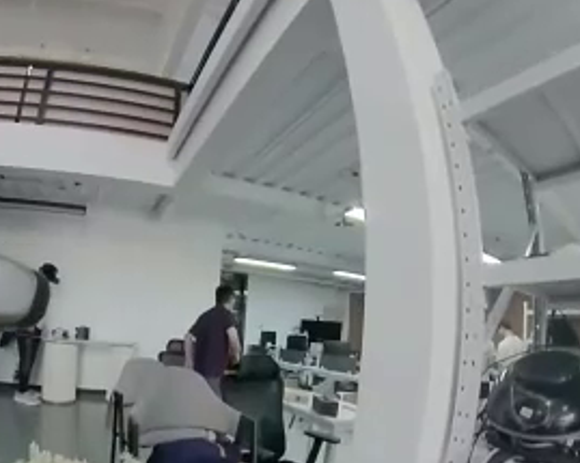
the surface at 11,240 z-depth ... 2.97 m
the surface at 93,106 compared to the surface at 302,278, nearer ... The surface at 93,106
distance the surface at 307,156 to the surface at 281,287 ... 3.10 m
dist the surface at 302,278 to the surface at 143,259 ... 3.00 m
the surface at 11,240 ↔ the surface at 93,106 distance ... 1.89 m
the surface at 307,156-to-surface at 143,259 depth gap ... 0.67 m
